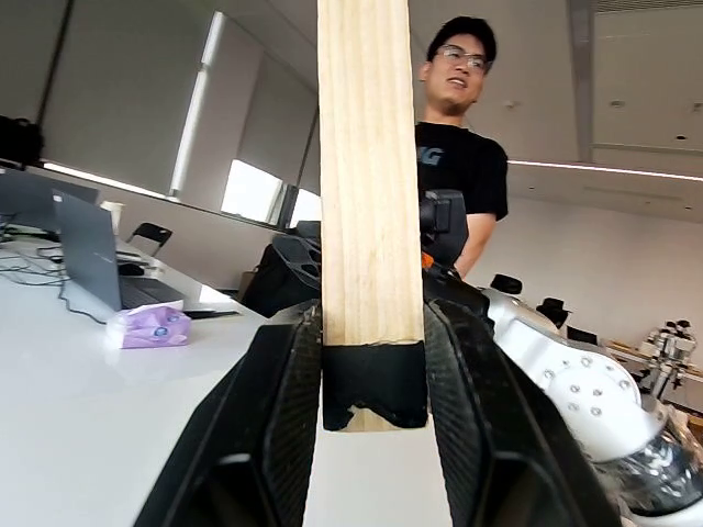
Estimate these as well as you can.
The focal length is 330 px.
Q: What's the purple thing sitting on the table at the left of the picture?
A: It's a small soft purple and white packet that looks like a pack of tissues.
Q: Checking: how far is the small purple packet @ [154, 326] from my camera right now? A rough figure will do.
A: The camera is separated from the small purple packet @ [154, 326] by 65 cm.
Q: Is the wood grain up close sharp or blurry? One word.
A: Sharp
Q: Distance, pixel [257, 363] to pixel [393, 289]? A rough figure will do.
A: A string stretched from pixel [257, 363] to pixel [393, 289] would measure 5 cm.
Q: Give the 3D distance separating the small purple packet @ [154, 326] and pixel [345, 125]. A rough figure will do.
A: The estimated distance from pixel [345, 125] to the small purple packet @ [154, 326] is 69 cm.
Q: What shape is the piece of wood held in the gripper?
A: long, flat rectangular bar
